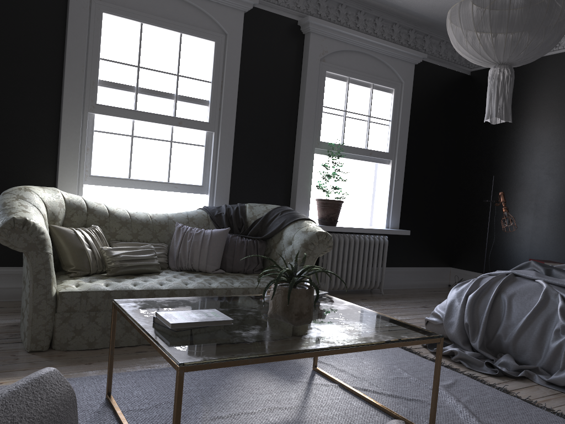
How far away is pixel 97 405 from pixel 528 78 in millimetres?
7051

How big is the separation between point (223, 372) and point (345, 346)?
136 cm

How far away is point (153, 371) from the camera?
3.21m

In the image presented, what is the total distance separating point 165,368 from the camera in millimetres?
3283

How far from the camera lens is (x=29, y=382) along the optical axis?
3.18ft

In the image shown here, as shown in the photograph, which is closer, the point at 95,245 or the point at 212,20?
the point at 95,245

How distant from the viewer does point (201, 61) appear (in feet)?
17.9

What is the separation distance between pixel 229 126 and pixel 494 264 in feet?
14.9

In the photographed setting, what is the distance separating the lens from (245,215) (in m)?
5.13

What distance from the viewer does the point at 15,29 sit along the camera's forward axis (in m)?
4.59

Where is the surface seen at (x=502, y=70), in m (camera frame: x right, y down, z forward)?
(1.47, -1.01, 3.27)

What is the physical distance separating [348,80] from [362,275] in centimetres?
261

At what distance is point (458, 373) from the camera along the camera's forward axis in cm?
370

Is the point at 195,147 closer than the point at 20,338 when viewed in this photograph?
No

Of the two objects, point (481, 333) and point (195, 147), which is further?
point (195, 147)

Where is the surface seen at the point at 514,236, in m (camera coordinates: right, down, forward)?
(3.38, 0.22, 7.13)

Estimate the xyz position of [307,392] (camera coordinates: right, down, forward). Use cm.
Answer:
(15, 107, 308)

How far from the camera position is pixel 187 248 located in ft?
15.1

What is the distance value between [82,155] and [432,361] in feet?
12.4

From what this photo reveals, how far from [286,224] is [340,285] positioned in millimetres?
1937

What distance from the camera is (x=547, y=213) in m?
6.73

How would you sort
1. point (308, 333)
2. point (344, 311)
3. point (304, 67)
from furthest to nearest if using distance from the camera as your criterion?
1. point (304, 67)
2. point (344, 311)
3. point (308, 333)

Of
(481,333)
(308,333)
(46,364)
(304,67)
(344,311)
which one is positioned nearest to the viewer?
(308,333)
